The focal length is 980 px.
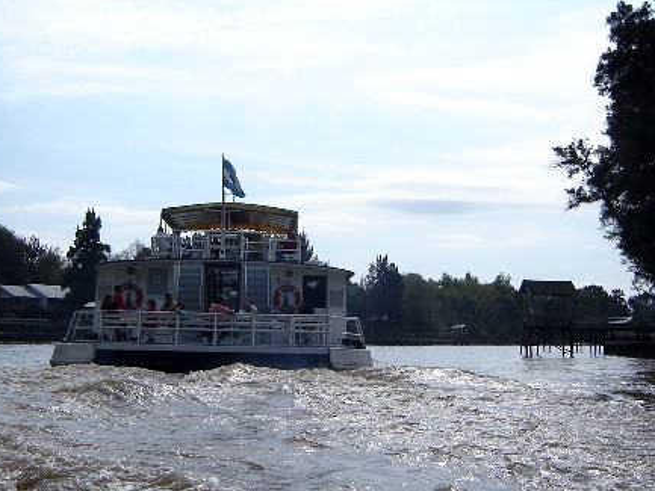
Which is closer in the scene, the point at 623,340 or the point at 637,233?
the point at 637,233

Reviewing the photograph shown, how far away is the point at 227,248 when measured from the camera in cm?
2499

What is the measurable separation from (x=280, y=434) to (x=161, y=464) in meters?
2.20

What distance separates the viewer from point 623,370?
29498 millimetres

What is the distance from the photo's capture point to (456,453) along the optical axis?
8.38 metres

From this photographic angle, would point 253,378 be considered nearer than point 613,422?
No

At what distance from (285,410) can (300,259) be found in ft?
44.5

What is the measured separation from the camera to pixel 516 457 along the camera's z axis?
27.0ft

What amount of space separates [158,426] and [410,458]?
310 cm

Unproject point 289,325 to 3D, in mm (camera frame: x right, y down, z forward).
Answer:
(-782, 1656, 20305)

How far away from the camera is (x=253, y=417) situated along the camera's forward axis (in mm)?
10876

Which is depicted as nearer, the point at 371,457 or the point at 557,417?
the point at 371,457

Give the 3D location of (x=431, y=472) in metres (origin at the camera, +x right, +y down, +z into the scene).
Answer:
(0.79, 1.72, 7.49)

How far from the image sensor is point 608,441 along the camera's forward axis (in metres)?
9.29

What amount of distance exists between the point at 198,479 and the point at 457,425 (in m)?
4.35

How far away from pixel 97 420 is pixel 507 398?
21.2 ft

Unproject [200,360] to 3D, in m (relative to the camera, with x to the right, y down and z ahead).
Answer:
(-2.46, 2.22, 18.98)

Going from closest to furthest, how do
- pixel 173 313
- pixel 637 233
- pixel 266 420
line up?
pixel 266 420 < pixel 173 313 < pixel 637 233

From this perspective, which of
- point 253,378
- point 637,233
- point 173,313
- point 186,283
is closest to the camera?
point 253,378

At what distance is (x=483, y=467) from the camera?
304 inches

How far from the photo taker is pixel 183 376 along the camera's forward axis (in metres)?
17.5

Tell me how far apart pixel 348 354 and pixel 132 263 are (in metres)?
6.22

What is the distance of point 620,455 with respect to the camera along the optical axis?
27.5ft
